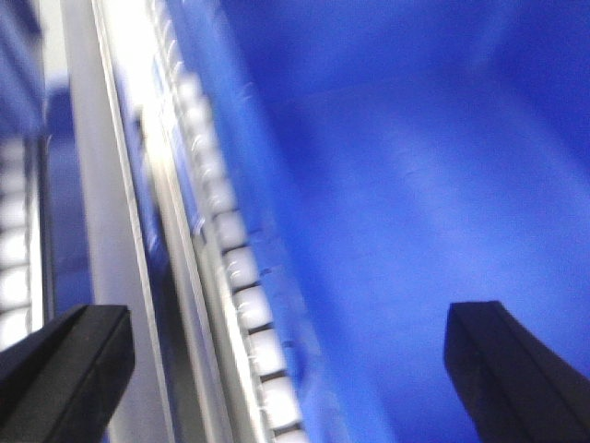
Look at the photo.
what is distance of the spot at (493, 400) to the camera
a: 0.188 metres
b: 0.087 metres
b: 0.087 metres
How far off is the spot at (536, 185) from the spot at (348, 288)?
a: 0.447 metres
b: 0.981 metres
c: 0.093 metres
d: 0.204 metres
d: 0.204 metres
Can you tell how far the spot at (348, 288) is from the camera?
a: 0.180 metres
b: 0.352 metres
c: 0.092 metres
d: 0.689 metres
b: 0.352 metres
Need depth of the spot at (536, 185) from the camera.
a: 0.276 metres
b: 0.412 metres
b: 0.412 metres
Find the distance between the spot at (579, 99) and the spot at (99, 236).
a: 0.719 metres
b: 0.426 metres
c: 0.252 metres
d: 1.215 metres
b: 0.426 metres
What depth would a depth sensor at the camera report for the spot at (414, 174)?
a: 0.748 metres
b: 1.335 metres
c: 0.420 metres
c: 0.420 metres
